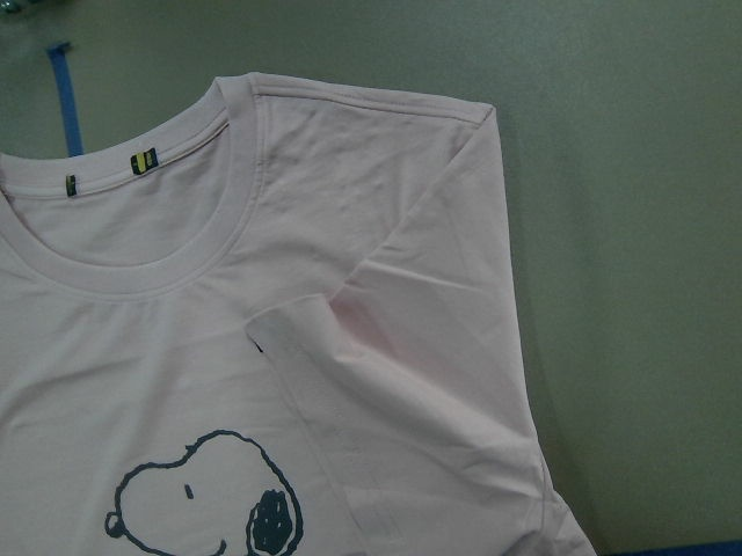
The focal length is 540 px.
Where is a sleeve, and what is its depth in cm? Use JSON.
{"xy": [398, 367], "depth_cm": 28.8}
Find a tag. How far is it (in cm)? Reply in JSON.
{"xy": [143, 161], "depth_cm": 31.6}
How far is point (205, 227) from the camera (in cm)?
31.0
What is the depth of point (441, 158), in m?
0.28
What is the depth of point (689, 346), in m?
0.26
